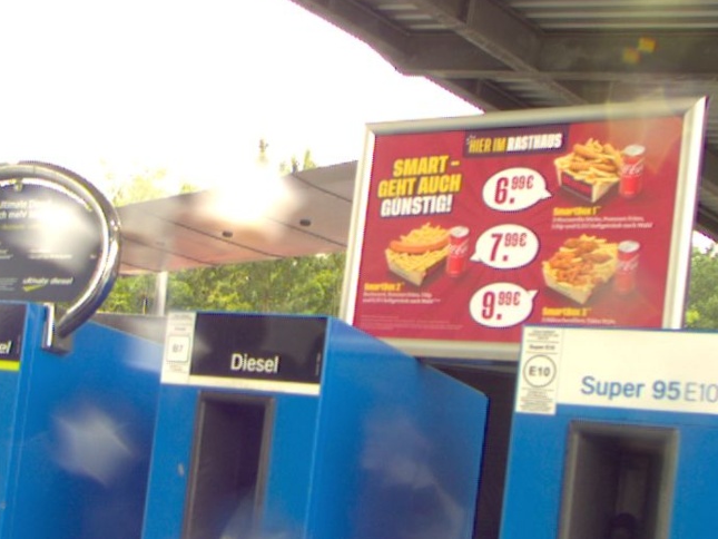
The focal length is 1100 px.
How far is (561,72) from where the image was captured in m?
1.46

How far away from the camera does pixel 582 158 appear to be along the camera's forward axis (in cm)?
134

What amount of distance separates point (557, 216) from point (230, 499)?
2.17 ft

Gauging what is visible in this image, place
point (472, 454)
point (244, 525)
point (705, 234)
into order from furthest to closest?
point (244, 525)
point (472, 454)
point (705, 234)

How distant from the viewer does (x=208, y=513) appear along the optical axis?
1785mm

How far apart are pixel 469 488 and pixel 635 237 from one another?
1.67ft

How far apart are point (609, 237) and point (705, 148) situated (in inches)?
5.1

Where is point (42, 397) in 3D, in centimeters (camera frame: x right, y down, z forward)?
(-41, 16, 140)

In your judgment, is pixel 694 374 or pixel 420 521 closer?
pixel 694 374

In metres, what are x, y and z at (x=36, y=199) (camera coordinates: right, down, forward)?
(-0.43, -0.09, 1.46)

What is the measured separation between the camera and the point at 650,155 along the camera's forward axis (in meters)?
1.44

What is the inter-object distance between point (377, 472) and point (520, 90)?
43 centimetres

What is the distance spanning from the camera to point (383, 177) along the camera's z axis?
141cm

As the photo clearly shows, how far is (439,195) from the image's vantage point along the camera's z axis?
1.35 metres

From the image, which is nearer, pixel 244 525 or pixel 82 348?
pixel 82 348

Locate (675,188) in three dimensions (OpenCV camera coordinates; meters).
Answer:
(0.37, -0.09, 1.43)

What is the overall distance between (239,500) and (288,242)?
1337cm

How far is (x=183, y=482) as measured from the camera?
1.61 metres

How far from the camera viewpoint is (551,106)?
149 centimetres

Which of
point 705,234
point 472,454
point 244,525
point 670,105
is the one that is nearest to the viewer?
point 705,234

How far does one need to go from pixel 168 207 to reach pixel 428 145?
41.5 ft

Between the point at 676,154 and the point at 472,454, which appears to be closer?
the point at 676,154

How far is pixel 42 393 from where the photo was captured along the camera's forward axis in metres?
1.40
